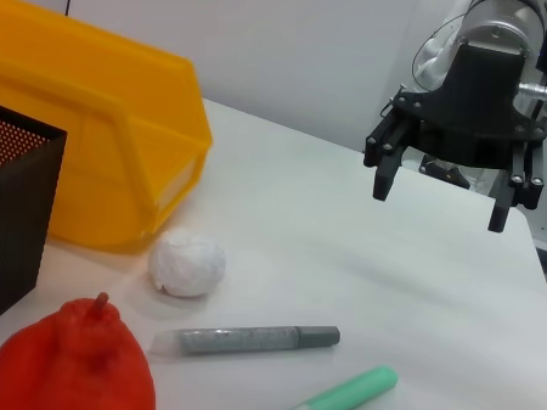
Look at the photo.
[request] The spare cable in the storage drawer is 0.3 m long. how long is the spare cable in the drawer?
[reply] The spare cable is 0.3 m long.
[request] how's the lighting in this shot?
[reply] bright and fairly even
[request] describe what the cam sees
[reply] A white table with a yellow-orange bin, a black mesh container, a crumpled white ball, a red fruit-like object, a grey-capped pen-like item and a green rounded item, with a black robot gripper at the upper right.
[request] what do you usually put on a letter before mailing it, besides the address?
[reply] a postage stamp
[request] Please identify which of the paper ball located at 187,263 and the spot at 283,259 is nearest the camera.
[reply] the paper ball located at 187,263
